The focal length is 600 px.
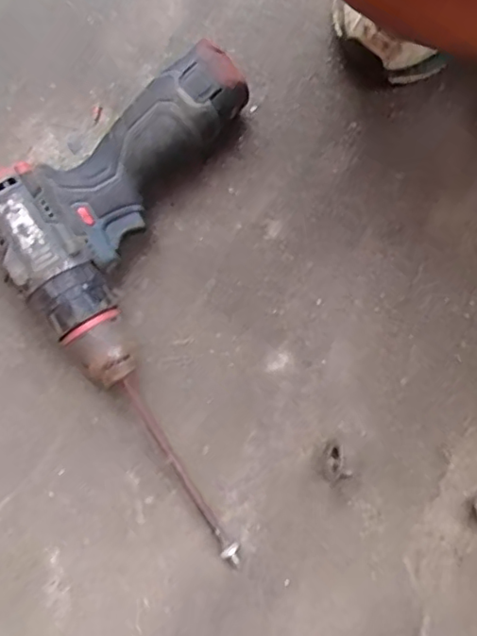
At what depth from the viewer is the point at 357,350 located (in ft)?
1.337

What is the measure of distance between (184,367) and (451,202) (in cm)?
21.9

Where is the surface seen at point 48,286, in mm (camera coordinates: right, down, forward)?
(-115, -19, 362)

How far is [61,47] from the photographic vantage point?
427mm

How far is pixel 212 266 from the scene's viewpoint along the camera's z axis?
41.6 cm

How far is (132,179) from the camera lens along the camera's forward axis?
382 mm

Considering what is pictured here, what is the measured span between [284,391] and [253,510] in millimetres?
79

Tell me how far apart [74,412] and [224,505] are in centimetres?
11.5

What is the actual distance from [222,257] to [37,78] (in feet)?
0.619

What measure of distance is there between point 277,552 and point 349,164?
0.265 metres

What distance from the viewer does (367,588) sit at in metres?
0.388

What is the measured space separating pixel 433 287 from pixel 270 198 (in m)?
0.128

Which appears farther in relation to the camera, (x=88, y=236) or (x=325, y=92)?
(x=325, y=92)

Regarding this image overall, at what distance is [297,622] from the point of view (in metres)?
0.386

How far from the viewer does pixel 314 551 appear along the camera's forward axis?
0.392 m

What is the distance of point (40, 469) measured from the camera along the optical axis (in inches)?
15.54

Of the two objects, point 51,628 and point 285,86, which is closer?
point 51,628

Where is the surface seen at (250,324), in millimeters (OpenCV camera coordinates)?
(8, 4, 410)

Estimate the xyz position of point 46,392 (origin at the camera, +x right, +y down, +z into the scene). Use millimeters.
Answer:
(-128, 49, 404)

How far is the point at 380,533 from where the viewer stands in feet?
1.286
